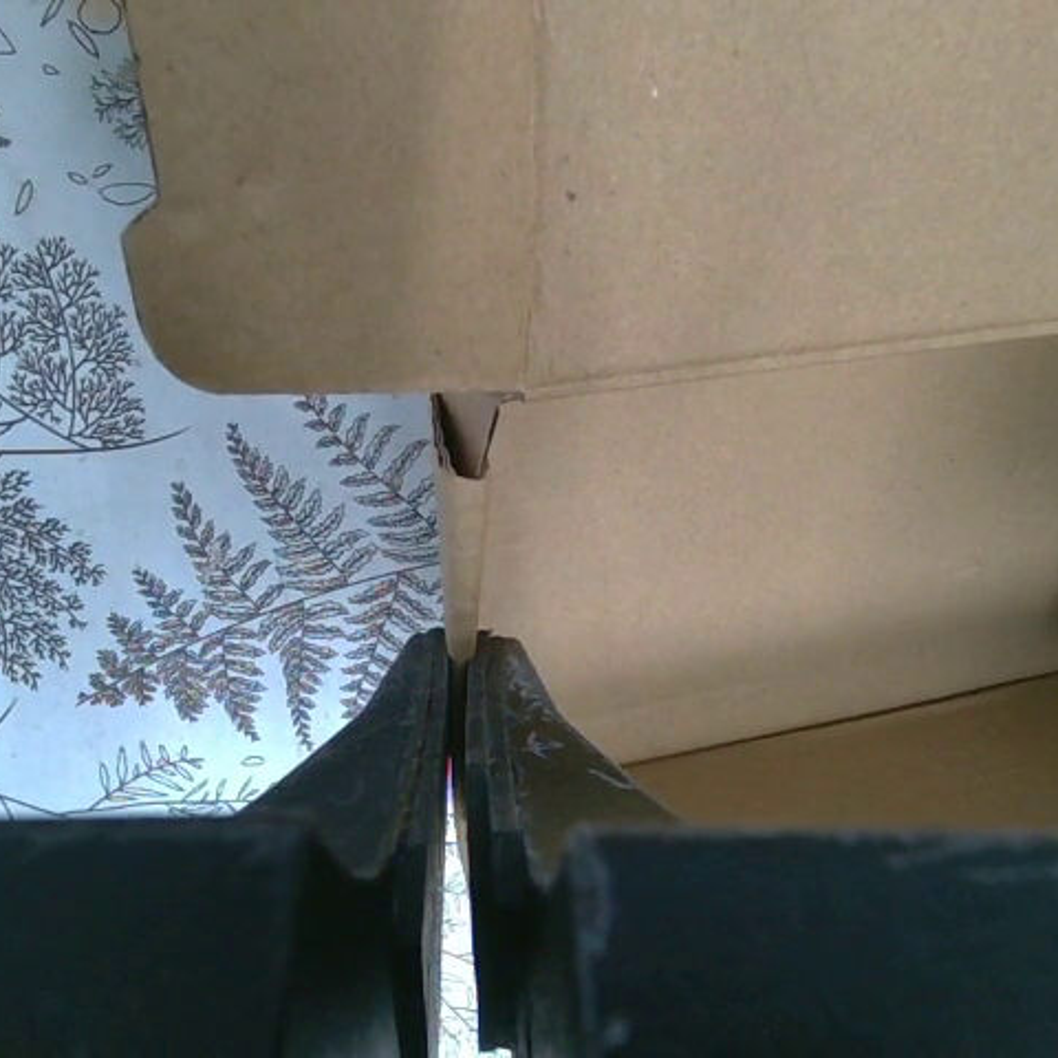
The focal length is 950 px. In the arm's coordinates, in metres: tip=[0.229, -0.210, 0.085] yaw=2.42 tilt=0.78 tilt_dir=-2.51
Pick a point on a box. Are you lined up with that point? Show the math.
Box: at (847, 254)
Going straight down, the gripper lands at: (409, 581)
Error right in the image ≈ 0.034 m
Error up in the image ≈ 0.055 m
Image right, in the arm's axes = (cos(yaw), sin(yaw)) = (cos(2.42), sin(2.42)) = (-0.751, 0.661)
Image up, in the arm's axes = (-sin(yaw), cos(yaw)) = (-0.661, -0.751)
Move = error right × image right + error up × image up = 0.034 × (-0.751, 0.661) + 0.055 × (-0.661, -0.751) = (-0.062, -0.019) m
New position = tip + move = (0.229, -0.210) + (-0.062, -0.019) = (0.167, -0.229) m
Length of the move = √((-0.062)² + (-0.019)²) = 0.065 m
Lined up (within 0.02 m)? 0.065 ≥ 0.02, so no
